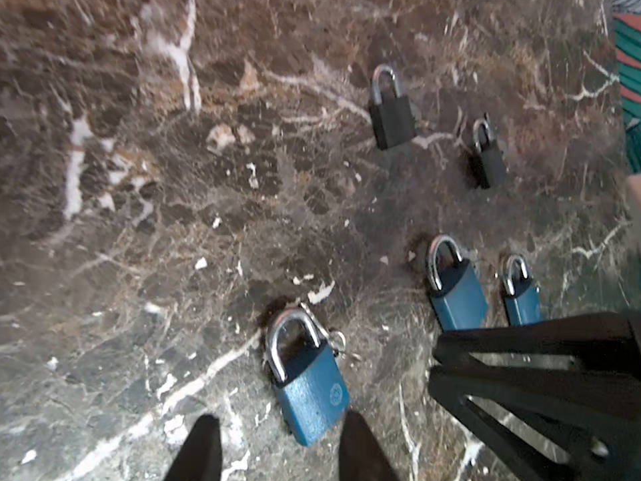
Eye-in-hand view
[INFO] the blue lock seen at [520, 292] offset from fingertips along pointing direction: 230 mm.
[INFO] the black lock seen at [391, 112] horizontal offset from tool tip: Right 80 mm.
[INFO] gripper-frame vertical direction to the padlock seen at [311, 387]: Down.
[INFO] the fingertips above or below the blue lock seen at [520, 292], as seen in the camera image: Below.
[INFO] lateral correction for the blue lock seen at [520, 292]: Right.
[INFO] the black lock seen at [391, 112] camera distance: 293 mm.
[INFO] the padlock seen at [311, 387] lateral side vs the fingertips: Right.
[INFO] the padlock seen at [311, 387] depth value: 232 mm.
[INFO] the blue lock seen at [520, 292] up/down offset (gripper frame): Down 158 mm.
